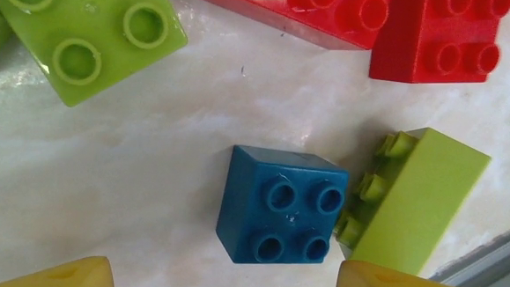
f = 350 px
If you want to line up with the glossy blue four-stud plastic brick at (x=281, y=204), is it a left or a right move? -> Right.
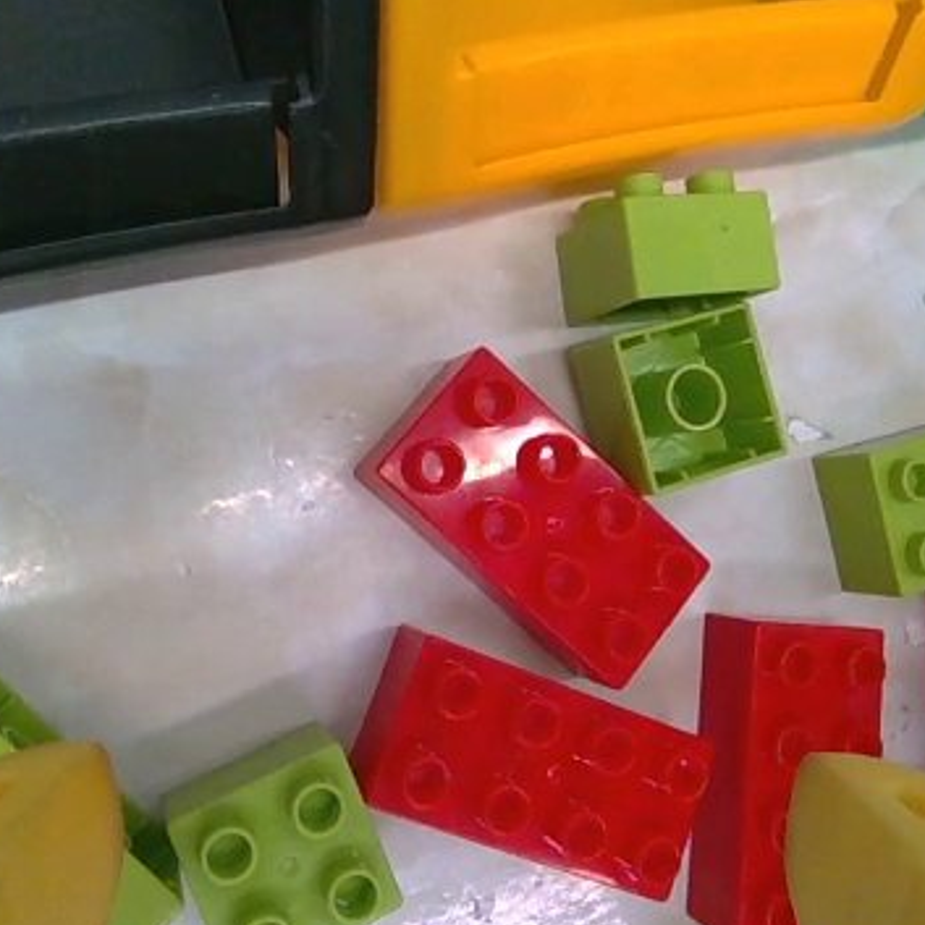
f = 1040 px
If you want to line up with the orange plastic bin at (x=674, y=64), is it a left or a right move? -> Right.
